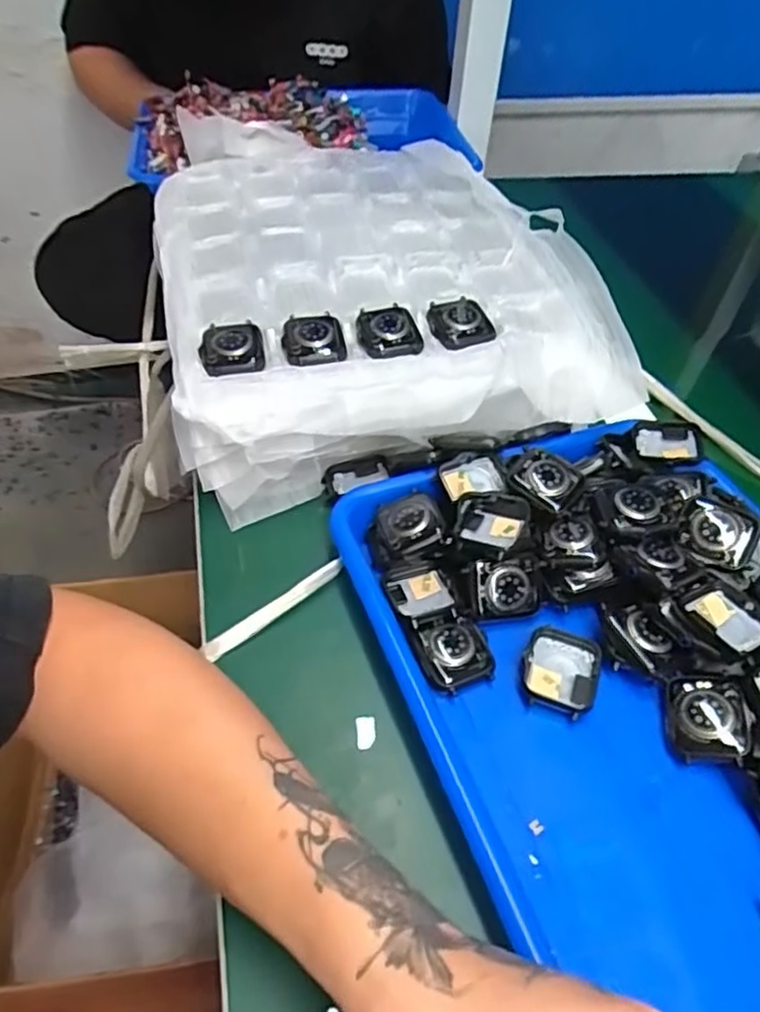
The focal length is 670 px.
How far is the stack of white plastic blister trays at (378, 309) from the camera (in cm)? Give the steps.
Opposite edges: (164, 324), (626, 327)
Actual span ≈ 37.7 cm
Apparent span = √((626 − 164)² + (327 − 324)²) = 462 px
Distance from the camera = focal length × actual span / apparent span = 670 × 37.7 / 462 = 54.7 cm
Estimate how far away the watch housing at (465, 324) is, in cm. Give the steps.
Opposite edges: (430, 331), (486, 315)
Actual span ≈ 3.9 cm
Apparent span = √((486 − 430)² + (331 − 315)²) = 58 px
Distance from the camera = focal length × actual span / apparent span = 670 × 3.9 / 58 = 45.1 cm
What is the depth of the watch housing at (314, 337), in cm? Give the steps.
Opposite edges: (281, 341), (345, 341)
Actual span ≈ 4.1 cm
Apparent span = 345 − 281 = 64 px
Distance from the camera = focal length × actual span / apparent span = 670 × 4.1 / 64 = 42.9 cm
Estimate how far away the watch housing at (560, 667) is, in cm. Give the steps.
Opposite edges: (521, 657), (598, 682)
Actual span ≈ 4.3 cm
Apparent span = √((598 − 521)² + (682 − 657)²) = 81 px
Distance from the camera = focal length × actual span / apparent span = 670 × 4.3 / 81 = 35.6 cm
